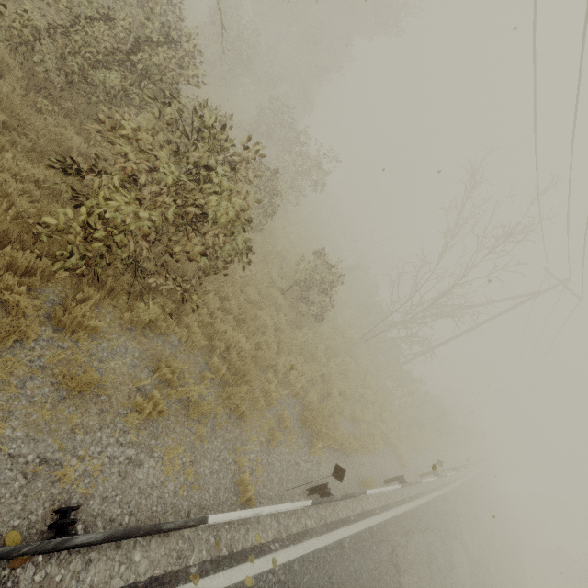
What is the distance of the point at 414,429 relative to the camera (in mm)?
16250

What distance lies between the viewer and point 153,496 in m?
3.97

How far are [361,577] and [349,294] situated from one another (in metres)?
16.2

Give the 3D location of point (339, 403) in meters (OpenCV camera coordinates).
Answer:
(1.41, 3.40, 9.09)

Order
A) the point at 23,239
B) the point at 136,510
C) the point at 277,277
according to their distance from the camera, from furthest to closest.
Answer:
the point at 277,277, the point at 23,239, the point at 136,510

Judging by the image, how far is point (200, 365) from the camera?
19.4 ft

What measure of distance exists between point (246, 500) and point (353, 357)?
32.4ft

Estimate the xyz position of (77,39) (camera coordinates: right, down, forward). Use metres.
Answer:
(-3.98, -4.69, 5.41)

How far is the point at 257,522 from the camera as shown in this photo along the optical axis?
201 inches

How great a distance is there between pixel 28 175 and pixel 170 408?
466 centimetres

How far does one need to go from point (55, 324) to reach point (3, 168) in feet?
8.80

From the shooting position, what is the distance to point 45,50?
5.54 m

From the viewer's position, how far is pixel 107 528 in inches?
133

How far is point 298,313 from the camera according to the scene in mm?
11250

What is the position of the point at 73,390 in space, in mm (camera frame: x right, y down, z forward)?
(-2857, 1241, 3801)

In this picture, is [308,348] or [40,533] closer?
[40,533]

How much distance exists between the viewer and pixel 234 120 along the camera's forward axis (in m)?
17.4

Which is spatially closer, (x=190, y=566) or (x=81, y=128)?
(x=190, y=566)

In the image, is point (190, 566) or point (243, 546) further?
point (243, 546)

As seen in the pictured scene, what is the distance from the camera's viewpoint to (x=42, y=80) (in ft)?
19.1

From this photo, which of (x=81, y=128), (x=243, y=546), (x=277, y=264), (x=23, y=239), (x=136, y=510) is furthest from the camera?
(x=277, y=264)

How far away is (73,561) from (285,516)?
373 cm
